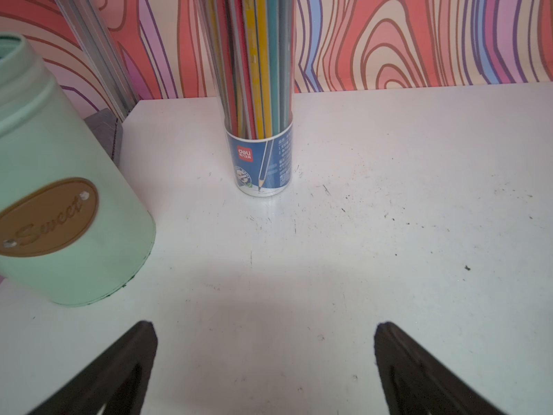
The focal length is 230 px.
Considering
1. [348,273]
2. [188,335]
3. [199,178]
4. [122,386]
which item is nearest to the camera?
[122,386]

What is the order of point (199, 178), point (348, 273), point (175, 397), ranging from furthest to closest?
1. point (199, 178)
2. point (348, 273)
3. point (175, 397)

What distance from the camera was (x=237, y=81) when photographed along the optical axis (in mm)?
160

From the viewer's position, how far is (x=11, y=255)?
123 millimetres

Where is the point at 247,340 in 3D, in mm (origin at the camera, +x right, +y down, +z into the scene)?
(-21, 91, 169)

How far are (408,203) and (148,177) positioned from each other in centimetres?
29.2

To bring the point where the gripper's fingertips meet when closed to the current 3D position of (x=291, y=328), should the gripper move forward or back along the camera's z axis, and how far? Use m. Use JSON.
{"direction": "forward", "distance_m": 0.078}

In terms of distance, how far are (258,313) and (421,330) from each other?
0.117 meters

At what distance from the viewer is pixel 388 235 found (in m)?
0.219

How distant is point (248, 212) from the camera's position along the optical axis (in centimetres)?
23.9

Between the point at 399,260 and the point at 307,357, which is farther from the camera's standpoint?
the point at 399,260

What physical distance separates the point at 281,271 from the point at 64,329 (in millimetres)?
178

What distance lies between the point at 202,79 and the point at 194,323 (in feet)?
1.251

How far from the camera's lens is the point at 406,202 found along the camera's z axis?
242mm

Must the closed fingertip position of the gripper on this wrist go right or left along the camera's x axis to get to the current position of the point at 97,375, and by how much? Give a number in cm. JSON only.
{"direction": "left", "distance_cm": 4.6}

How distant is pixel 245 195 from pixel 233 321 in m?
0.120

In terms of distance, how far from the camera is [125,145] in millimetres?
317

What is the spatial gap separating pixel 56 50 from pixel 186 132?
201 millimetres

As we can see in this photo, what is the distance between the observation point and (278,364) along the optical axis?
16.0 cm

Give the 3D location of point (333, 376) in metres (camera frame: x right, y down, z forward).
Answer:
(0.037, 0.104, 0.156)

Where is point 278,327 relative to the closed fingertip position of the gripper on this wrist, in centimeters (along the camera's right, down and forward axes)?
(0.7, 3.5, 7.8)

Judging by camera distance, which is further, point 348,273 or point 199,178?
point 199,178

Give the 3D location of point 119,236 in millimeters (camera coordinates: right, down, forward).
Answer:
(-119, 21, 169)

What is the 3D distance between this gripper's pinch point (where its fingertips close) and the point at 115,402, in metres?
0.054

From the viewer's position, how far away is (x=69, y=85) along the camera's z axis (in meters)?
0.315

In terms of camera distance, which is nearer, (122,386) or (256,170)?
(122,386)

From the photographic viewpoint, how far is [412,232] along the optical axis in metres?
0.220
